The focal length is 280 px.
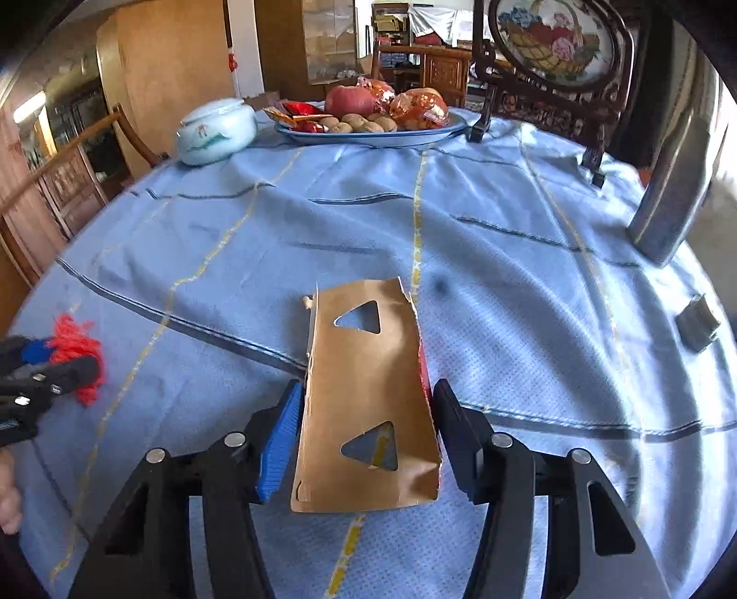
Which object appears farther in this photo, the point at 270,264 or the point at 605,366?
the point at 270,264

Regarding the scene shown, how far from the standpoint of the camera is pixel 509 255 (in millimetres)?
186

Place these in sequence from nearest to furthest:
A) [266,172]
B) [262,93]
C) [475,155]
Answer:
[266,172] < [475,155] < [262,93]

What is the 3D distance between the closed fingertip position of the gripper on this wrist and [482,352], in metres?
0.060

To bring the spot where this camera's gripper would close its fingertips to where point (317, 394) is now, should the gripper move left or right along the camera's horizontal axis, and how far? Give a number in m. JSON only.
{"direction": "left", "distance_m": 0.025}

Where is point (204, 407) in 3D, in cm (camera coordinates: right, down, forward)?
(-8.3, 4.7, 12.0)

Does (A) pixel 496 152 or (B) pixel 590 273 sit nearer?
(B) pixel 590 273

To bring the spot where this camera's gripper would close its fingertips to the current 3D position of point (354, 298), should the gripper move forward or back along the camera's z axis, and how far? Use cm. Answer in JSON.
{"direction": "forward", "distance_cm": 2.6}

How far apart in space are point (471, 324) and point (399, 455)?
0.080 metres

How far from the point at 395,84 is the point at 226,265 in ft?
12.076

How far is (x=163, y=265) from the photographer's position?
0.184 metres

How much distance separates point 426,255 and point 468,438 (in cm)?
12.8

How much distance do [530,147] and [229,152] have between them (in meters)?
0.485

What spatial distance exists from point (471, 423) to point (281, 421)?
64 mm

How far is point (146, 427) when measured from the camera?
10.9 cm

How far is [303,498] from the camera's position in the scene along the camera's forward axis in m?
0.093

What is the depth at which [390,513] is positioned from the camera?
93 millimetres

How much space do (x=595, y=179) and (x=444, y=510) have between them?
1.511 feet

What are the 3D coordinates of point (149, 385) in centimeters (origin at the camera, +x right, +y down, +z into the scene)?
(-12.9, 4.2, 12.4)

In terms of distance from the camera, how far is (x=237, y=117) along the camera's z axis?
304mm

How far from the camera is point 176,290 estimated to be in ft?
0.545

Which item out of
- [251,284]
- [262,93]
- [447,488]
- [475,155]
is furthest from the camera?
[262,93]

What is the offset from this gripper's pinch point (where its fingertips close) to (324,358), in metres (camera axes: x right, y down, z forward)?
(-0.023, -0.015, 0.004)

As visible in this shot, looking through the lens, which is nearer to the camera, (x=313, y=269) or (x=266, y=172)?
(x=313, y=269)

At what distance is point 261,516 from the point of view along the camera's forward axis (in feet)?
0.295

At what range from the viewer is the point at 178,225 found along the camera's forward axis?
0.226 m

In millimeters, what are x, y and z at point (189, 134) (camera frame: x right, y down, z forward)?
(-258, -256, 281)
